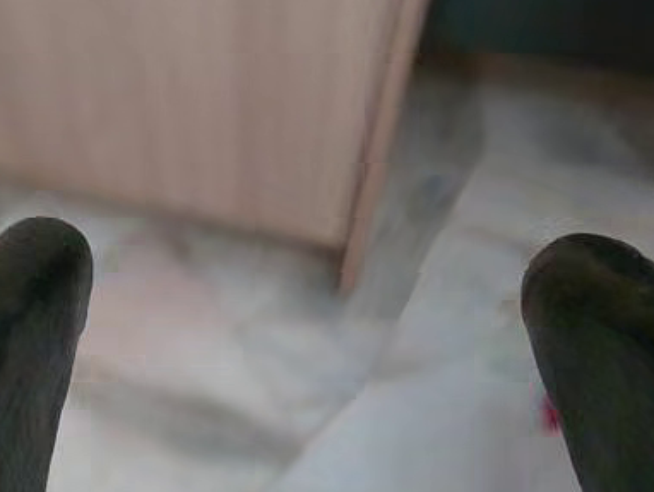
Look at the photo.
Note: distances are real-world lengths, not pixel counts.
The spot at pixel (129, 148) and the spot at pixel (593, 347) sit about 59.5 cm from each other.
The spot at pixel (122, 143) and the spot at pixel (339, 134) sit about 20.7 cm from each other.
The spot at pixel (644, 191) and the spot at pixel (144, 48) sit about 66.4 cm from each other.
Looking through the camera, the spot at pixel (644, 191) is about 91.2 cm away.
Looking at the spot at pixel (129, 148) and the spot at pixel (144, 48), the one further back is the spot at pixel (129, 148).
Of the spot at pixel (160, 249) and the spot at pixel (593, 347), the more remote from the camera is the spot at pixel (160, 249).
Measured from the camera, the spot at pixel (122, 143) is 62.8 cm away.
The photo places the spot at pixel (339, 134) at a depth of 57.1 cm.
